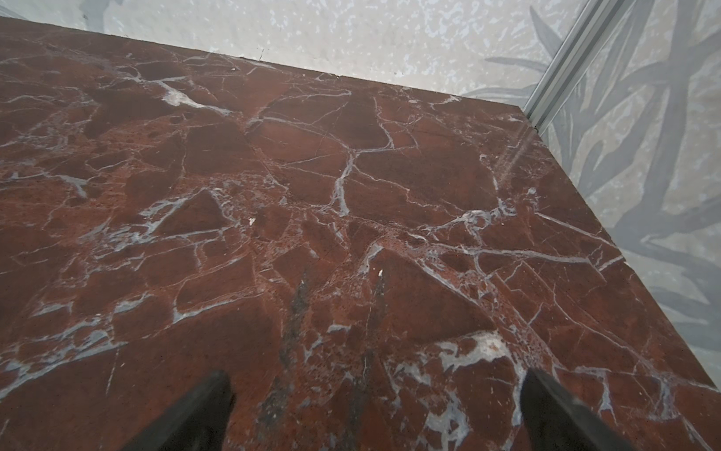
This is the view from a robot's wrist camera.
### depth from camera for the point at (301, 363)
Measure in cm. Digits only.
17.5

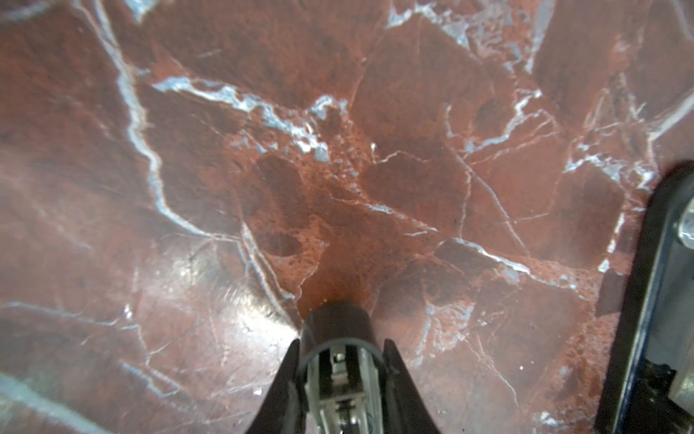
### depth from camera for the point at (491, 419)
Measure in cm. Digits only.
13.5

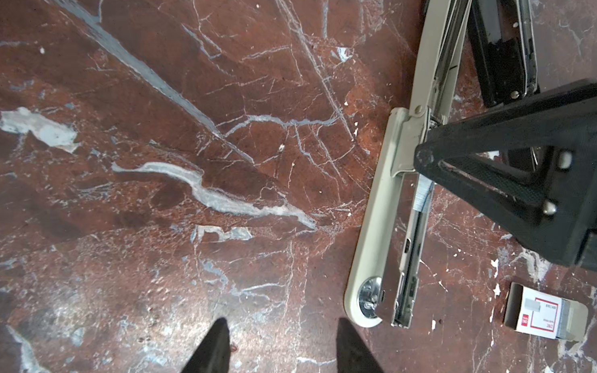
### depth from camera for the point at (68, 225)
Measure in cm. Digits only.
13.2

